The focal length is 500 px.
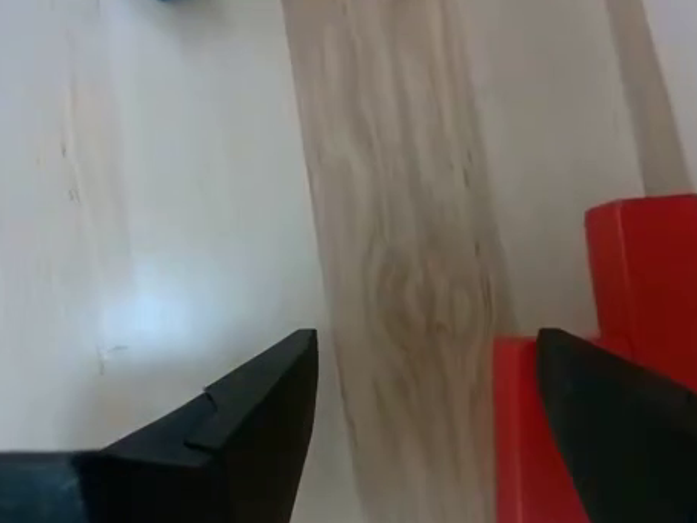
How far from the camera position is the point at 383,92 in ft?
0.41

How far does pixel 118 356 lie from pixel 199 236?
3.2 cm

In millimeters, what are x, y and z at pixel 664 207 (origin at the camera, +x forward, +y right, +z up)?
(112, 75, 13)

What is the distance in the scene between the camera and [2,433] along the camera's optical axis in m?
0.11

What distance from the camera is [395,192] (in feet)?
0.41

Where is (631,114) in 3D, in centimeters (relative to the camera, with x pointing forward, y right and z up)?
(13.1, 7.8, 4.0)

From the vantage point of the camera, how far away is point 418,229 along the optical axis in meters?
0.12

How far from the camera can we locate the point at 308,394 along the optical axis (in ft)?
0.32

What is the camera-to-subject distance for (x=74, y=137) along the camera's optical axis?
11.9 centimetres

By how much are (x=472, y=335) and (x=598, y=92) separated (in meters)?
0.07

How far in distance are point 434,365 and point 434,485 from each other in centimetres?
2.9

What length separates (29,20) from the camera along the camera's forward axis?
121mm

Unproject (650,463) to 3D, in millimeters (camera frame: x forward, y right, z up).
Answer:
(64, 41, -28)

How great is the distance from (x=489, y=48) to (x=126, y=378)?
121 millimetres

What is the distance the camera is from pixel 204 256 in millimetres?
119

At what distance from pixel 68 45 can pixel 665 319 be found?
0.506 feet

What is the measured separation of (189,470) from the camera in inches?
1.98

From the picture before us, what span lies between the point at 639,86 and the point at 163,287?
13.6 cm
